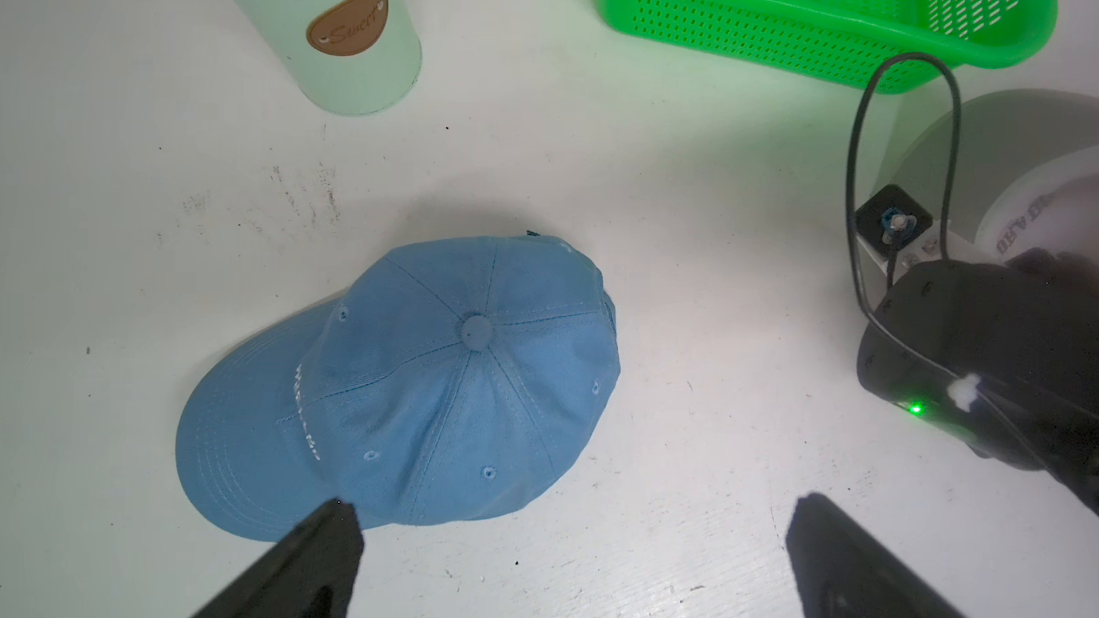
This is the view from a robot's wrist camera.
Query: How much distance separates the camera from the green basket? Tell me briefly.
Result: The green basket sits about 14.2 in away.
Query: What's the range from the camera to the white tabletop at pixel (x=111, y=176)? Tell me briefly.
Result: Looks like 13.8 in.
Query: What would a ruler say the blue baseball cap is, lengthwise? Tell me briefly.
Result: 10.8 in, roughly.
